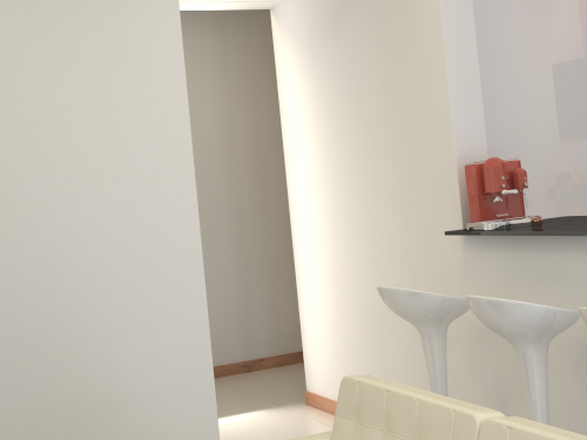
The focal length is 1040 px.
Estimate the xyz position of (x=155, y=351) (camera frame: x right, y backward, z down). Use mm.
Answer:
(-655, -5115, 626)

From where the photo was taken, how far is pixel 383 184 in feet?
19.3

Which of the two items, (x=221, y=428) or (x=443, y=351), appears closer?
(x=443, y=351)

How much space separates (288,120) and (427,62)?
6.59 ft

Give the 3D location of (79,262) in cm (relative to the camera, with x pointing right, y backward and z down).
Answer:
(-99, -499, 19)

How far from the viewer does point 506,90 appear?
5.42m

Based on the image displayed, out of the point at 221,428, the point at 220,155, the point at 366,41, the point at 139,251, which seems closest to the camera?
the point at 139,251

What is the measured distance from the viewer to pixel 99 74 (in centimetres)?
502

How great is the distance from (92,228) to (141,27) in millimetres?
999

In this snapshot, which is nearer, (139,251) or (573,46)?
(139,251)

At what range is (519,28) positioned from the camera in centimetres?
545

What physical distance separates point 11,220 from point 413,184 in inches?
80.4

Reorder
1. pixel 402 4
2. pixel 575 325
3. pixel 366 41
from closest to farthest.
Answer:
pixel 575 325 → pixel 402 4 → pixel 366 41

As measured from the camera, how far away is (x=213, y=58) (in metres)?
8.83

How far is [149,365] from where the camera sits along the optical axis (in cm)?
511

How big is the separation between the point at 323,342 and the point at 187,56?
3028 mm

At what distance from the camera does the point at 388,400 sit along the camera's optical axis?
283cm

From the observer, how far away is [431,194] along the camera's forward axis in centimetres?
537

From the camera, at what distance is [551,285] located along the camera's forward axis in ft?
14.7

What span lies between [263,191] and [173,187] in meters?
3.85

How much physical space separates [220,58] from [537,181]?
405 cm

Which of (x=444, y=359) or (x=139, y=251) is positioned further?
(x=139, y=251)

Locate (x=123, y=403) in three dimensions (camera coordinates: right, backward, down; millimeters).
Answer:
(-792, -5062, 858)
